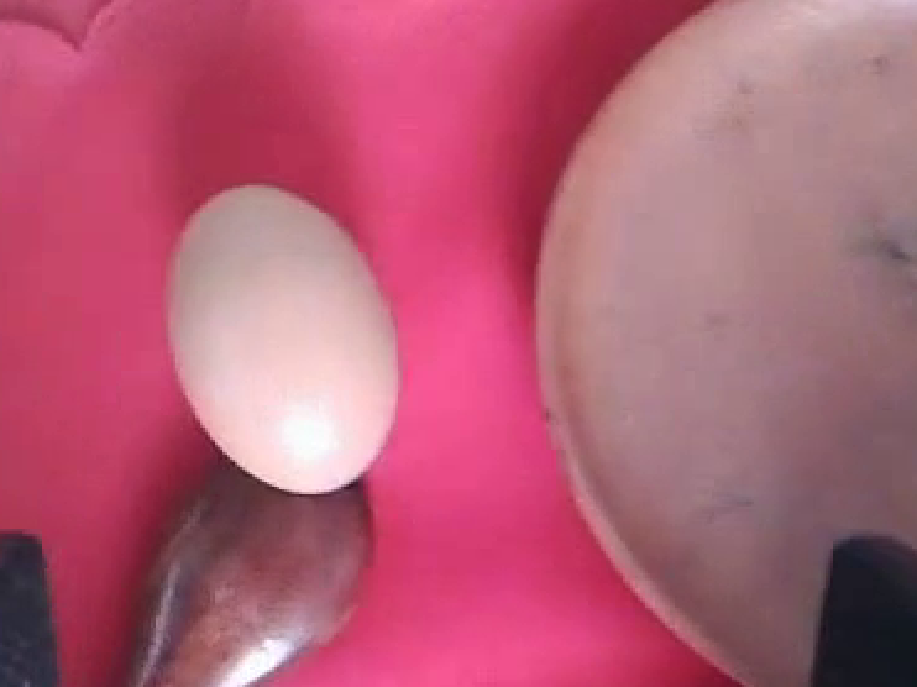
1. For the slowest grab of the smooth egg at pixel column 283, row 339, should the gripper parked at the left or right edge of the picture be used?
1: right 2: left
1
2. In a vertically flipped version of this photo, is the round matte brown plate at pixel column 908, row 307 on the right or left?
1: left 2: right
2
